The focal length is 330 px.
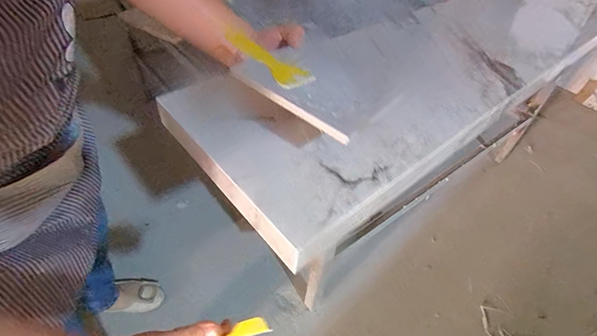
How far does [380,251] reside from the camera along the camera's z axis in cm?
121.7

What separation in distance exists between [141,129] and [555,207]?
1.808m

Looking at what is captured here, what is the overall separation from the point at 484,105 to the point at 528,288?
99.6cm

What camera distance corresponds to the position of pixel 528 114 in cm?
139.9

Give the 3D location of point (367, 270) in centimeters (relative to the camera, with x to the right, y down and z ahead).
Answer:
(24.1, 35.8, 116.7)

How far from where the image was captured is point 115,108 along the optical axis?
1.448 meters

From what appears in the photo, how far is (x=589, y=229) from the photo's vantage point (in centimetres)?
130.5

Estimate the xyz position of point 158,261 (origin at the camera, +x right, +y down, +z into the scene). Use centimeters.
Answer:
(-49.1, 32.9, 117.4)

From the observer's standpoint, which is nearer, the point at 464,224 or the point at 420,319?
the point at 420,319

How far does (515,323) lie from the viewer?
3.495ft

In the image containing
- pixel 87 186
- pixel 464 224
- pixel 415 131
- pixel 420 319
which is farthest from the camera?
pixel 464 224

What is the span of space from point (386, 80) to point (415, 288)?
868mm

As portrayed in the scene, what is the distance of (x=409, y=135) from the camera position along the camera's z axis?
0.412 meters

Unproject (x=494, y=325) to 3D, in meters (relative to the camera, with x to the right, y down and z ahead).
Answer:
(0.619, 0.496, 1.055)

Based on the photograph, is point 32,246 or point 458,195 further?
point 458,195

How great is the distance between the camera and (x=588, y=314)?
1.090 metres

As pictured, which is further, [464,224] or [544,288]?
[464,224]

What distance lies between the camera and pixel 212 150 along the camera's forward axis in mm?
370

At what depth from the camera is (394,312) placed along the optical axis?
106.6cm

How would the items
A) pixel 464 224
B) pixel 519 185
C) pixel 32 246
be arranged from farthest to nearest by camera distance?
pixel 519 185 > pixel 464 224 > pixel 32 246

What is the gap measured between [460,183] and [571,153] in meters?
0.684

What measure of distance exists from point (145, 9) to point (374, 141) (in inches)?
13.34

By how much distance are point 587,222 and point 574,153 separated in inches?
18.98
